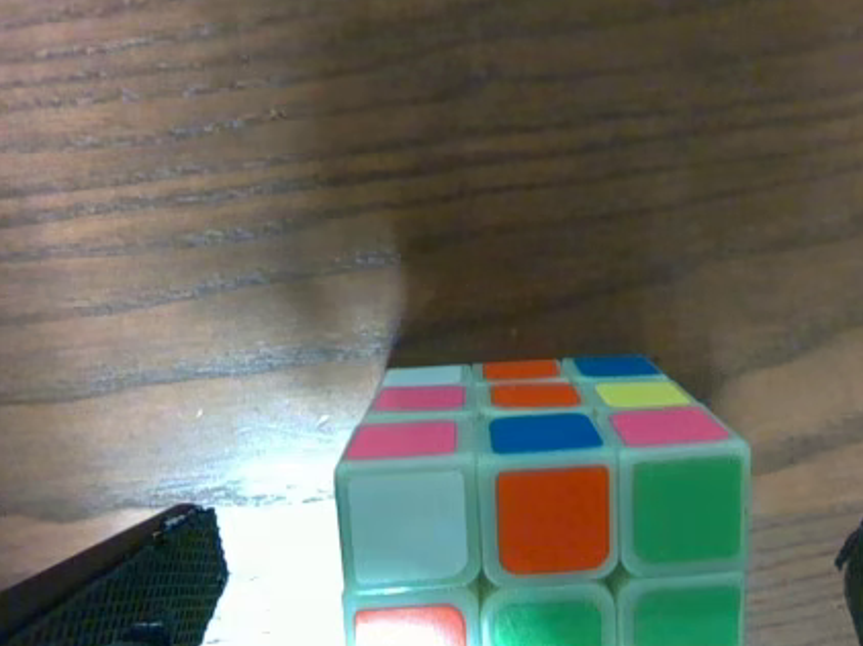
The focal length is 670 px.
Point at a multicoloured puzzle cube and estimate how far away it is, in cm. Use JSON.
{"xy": [542, 477], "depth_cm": 8.8}
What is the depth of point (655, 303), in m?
0.14
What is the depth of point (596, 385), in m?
0.12
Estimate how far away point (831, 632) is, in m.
0.16
